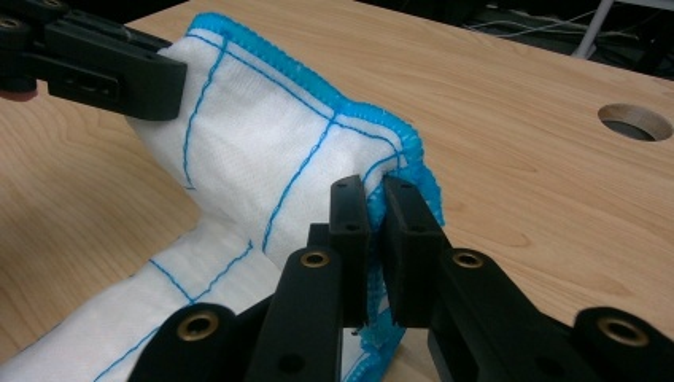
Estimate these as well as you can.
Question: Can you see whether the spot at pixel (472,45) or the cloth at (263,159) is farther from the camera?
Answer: spot at pixel (472,45)

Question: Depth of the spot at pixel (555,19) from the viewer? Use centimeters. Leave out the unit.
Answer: 173.5

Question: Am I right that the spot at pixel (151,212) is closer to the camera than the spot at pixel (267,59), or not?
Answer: No

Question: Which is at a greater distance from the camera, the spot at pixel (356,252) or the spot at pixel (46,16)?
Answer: spot at pixel (46,16)

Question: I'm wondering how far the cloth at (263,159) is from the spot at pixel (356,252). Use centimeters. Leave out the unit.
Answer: 5.1

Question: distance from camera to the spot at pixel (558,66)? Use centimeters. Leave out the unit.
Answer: 33.6

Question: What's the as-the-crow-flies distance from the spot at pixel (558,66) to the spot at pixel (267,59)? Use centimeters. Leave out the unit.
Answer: 33.8

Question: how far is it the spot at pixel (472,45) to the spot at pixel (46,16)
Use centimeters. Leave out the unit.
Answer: 37.0

